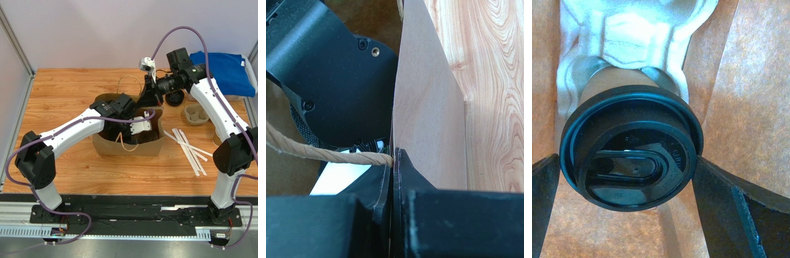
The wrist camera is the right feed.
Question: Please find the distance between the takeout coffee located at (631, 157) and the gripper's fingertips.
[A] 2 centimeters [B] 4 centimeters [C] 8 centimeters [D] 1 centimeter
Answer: [A] 2 centimeters

